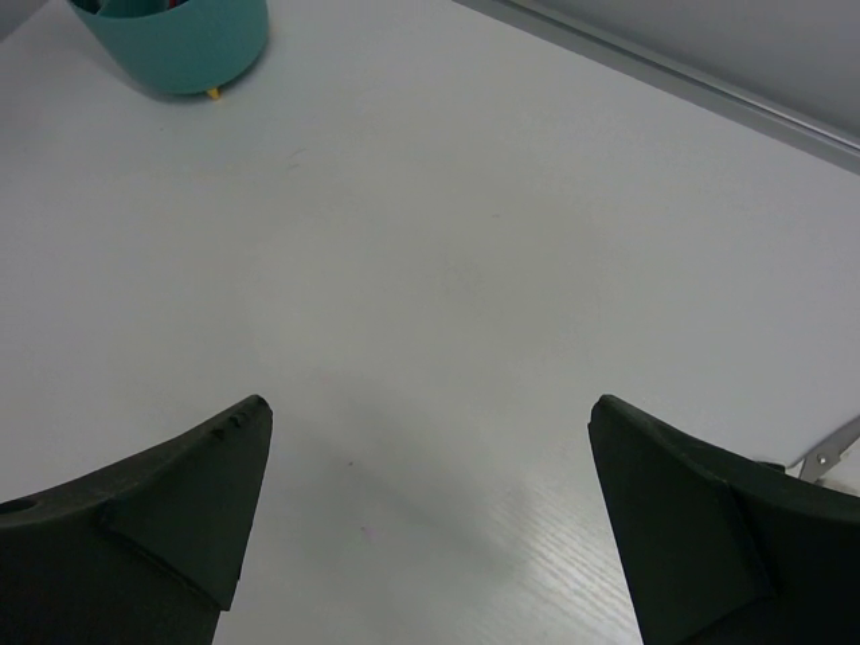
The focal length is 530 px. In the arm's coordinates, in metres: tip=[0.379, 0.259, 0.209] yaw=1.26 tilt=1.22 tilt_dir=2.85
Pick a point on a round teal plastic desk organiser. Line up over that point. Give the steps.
Round teal plastic desk organiser: at (175, 46)
Going straight down, the gripper lands at: (456, 483)
Offset right in the image ≈ -0.212 m
Offset up in the image ≈ 0.330 m
Image right, in the arm's axes = (cos(yaw), sin(yaw)) = (cos(1.26), sin(1.26)) = (0.306, 0.952)
Image up, in the arm's axes = (-sin(yaw), cos(yaw)) = (-0.952, 0.306)
Move = offset right × image right + offset up × image up = -0.212 × (0.306, 0.952) + 0.330 × (-0.952, 0.306) = (-0.379, -0.101) m
Target = tip + move = (0.379, 0.259) + (-0.379, -0.101) = (0.000, 0.158) m
Distance to move = √((-0.379)² + (-0.101)²) = 0.392 m
Lined up already (within 0.02 m)? 0.392 ≥ 0.02, so no
